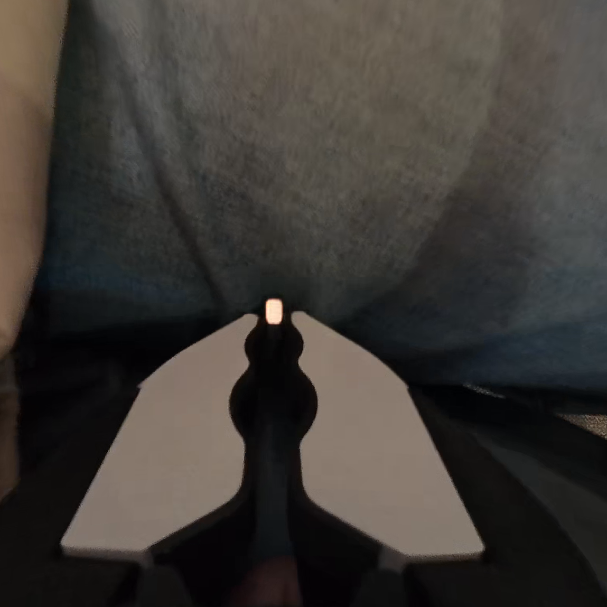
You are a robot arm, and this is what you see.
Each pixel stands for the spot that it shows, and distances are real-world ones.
**distance from the spot at pixel (480,335) to the spot at pixel (253,292)? No need to be exact. Say it as you would aloud.**
three inches

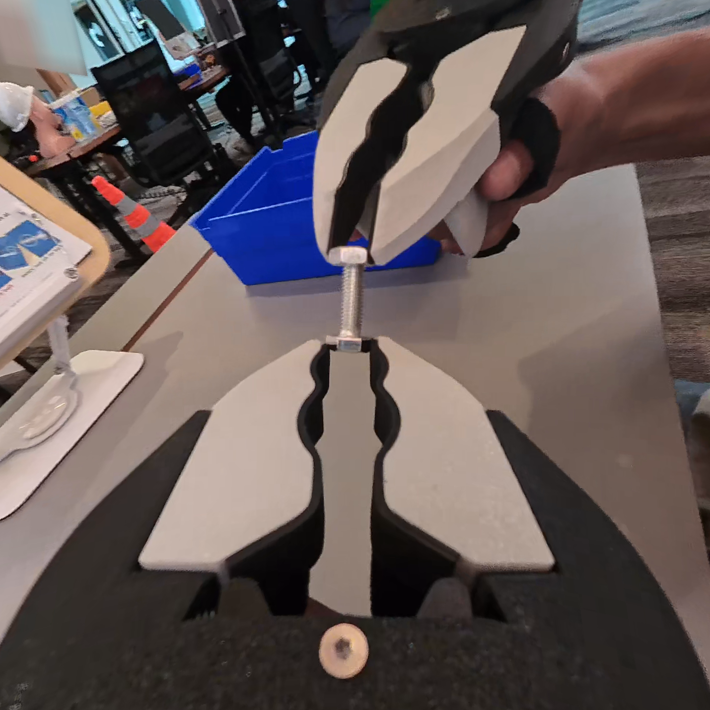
**distance from the spot at pixel (13,339) to the spot at pixel (412,430)? No need to be exact. Say it as you would aloud.**
seventeen inches

